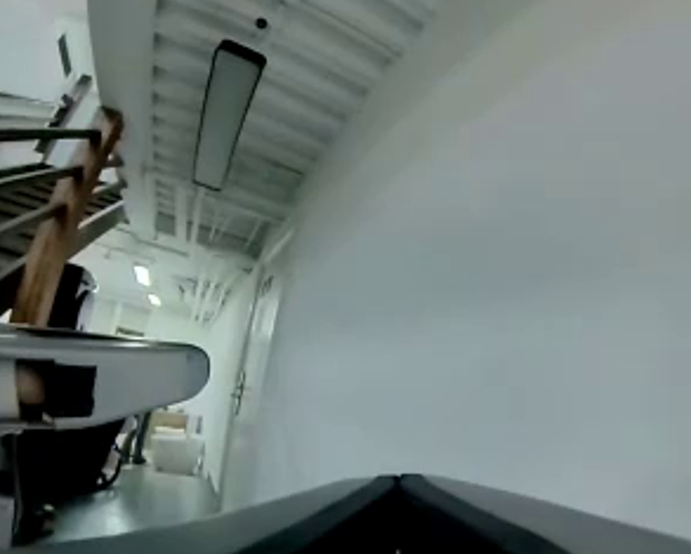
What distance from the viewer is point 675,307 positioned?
28.8cm

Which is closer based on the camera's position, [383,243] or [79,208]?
[383,243]

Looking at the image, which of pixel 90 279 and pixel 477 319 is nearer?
pixel 477 319

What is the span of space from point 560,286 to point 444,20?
119.1 centimetres

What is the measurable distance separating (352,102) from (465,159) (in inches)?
51.45

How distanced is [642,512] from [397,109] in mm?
1352

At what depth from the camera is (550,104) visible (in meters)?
0.553

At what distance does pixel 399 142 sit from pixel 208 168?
139.1 centimetres

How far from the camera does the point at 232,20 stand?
1.453 metres

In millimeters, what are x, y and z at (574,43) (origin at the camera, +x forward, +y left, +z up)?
(526, -413, 453)

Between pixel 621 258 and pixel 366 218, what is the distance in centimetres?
91.1

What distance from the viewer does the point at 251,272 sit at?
3.739 m

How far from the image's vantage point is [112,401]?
14.1cm

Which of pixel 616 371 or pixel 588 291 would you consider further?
pixel 588 291

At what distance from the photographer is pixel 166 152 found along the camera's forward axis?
2.599 meters

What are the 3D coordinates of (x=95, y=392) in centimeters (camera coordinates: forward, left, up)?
(13.5, 10.9, -4.7)

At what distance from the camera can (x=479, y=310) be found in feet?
1.929

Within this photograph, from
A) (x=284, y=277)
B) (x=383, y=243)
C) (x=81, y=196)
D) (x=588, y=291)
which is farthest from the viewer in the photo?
(x=284, y=277)

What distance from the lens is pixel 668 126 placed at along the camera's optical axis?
33.5 cm

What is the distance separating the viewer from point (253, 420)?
2056 mm

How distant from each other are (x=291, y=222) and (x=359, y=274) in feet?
4.925

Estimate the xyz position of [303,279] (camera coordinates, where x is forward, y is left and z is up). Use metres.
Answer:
(1.783, 0.213, -0.011)

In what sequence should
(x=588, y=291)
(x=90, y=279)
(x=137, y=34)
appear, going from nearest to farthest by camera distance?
(x=588, y=291)
(x=137, y=34)
(x=90, y=279)
